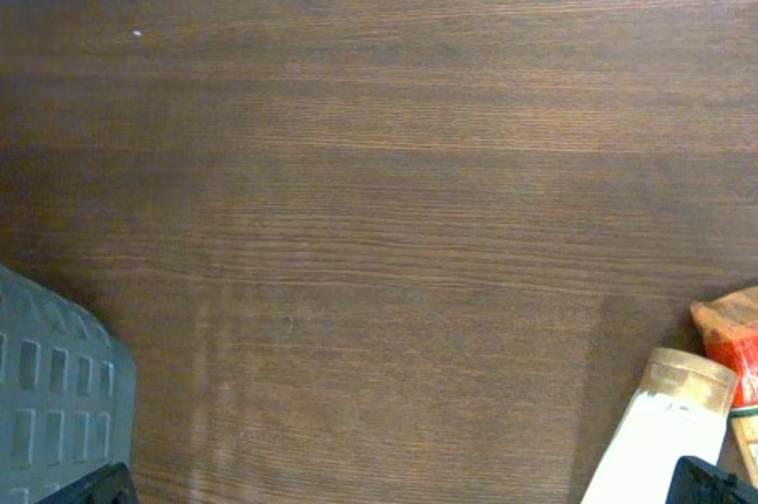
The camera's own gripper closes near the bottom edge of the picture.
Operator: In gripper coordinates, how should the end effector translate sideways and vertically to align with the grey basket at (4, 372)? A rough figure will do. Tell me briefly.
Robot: Shift 0.18 m left and 0.06 m down.
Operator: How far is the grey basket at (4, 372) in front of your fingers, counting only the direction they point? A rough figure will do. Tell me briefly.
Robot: The grey basket at (4, 372): 0.13 m.
